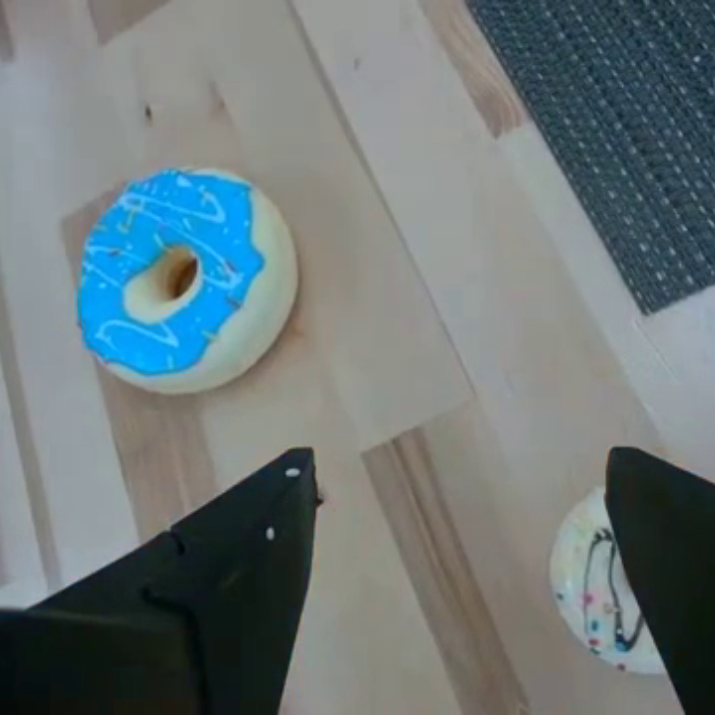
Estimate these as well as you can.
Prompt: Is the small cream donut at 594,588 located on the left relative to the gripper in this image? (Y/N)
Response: N

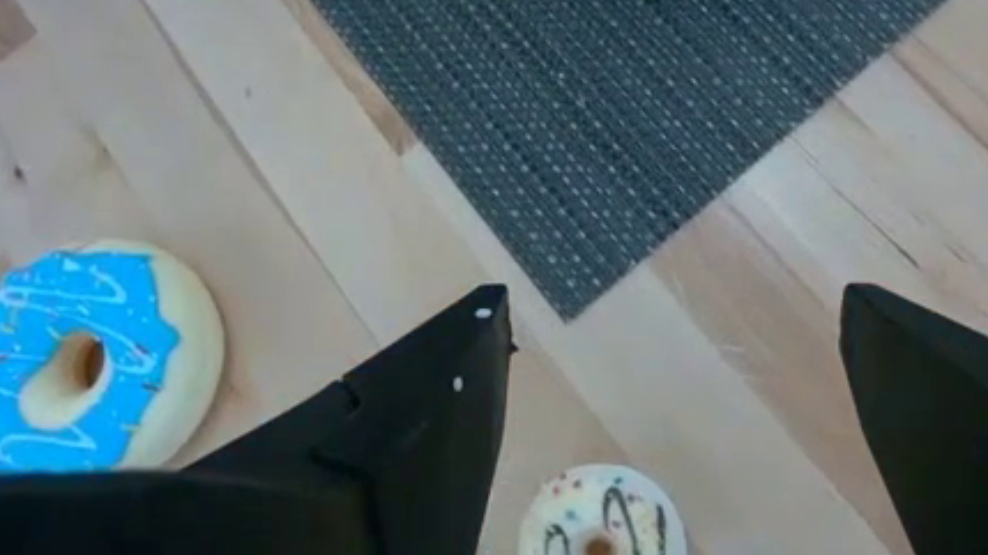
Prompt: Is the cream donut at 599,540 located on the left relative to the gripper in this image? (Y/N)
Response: Y

